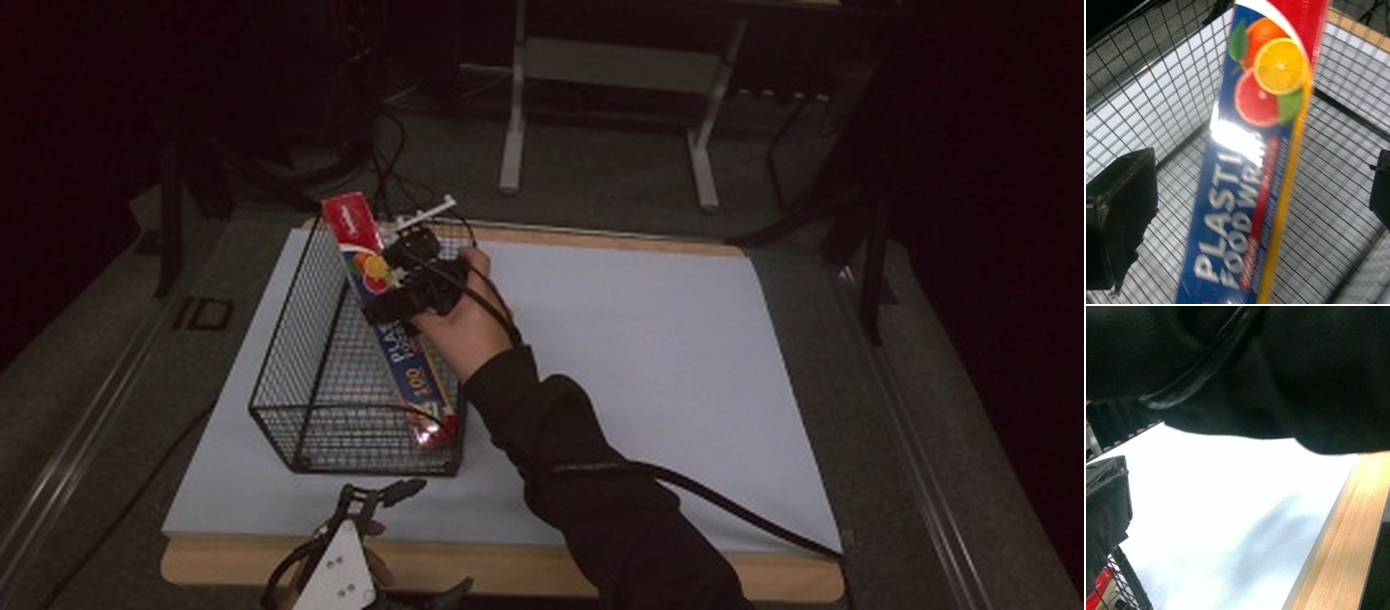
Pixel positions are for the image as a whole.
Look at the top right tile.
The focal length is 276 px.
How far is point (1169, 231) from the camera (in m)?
0.268
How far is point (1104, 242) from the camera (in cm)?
6.4
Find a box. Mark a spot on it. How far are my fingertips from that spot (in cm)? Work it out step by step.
Where the fingertips would meet: at (1257, 168), depth ≈ 11.2 cm
Box: at (1254, 190), depth ≈ 15.1 cm
Forward = object depth - fingertip depth = 15.1 - 11.2 = 3.9 cm
Right of the fingertips ≈ 0.1 cm
Down from the fingertips ≈ 1.5 cm
Straight-line distance = sqrt(forward^2 + right^2 + down^2) = sqrt(3.9^2 + 0.1^2 + 1.5^2) = 4.2 cm
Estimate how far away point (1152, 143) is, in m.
0.308
